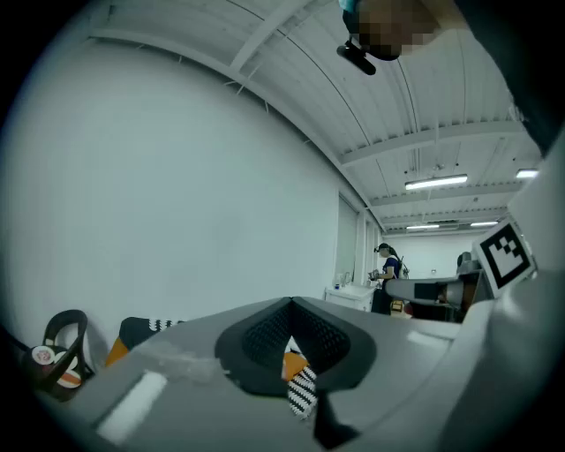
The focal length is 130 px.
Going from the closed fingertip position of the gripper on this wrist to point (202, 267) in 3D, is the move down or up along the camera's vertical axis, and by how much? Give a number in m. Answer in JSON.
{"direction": "down", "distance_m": 0.177}

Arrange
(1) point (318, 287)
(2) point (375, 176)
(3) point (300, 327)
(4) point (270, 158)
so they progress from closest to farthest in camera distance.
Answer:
(3) point (300, 327), (4) point (270, 158), (1) point (318, 287), (2) point (375, 176)

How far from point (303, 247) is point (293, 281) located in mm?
367

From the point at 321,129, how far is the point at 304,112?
1.162 ft

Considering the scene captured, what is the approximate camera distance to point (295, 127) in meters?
1.56

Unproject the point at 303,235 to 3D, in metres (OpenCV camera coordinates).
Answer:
(0.177, 0.047, 1.443)

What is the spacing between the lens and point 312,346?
0.257 feet

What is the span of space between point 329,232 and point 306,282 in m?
0.82

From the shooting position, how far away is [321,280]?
5.386ft

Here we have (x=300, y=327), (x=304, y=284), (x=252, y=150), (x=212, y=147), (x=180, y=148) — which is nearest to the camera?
(x=300, y=327)

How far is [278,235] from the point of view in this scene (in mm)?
1201

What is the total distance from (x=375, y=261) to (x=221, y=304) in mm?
5010

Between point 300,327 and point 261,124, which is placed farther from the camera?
point 261,124

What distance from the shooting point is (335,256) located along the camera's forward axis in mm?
1960

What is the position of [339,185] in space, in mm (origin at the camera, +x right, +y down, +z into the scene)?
(978, -843, 2334)

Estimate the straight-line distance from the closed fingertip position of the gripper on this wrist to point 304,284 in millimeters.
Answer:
1397

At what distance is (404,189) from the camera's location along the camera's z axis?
8.165 ft

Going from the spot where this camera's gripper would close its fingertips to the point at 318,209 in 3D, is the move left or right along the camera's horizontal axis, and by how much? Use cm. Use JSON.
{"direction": "right", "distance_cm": 40.2}

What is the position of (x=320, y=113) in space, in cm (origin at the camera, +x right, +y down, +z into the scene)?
(41.8, -148.9, 134.8)

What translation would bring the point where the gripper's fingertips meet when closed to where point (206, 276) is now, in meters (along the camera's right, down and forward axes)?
(-0.515, 0.235, 0.635)

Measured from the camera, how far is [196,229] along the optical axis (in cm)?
73.9

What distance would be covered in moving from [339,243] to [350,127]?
195.5cm

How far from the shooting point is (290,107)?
50.41 inches

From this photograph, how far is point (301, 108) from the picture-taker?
4.285 ft

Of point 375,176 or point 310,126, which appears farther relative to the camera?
point 375,176

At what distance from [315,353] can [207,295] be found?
89.7 centimetres

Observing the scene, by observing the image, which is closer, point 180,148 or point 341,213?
point 180,148
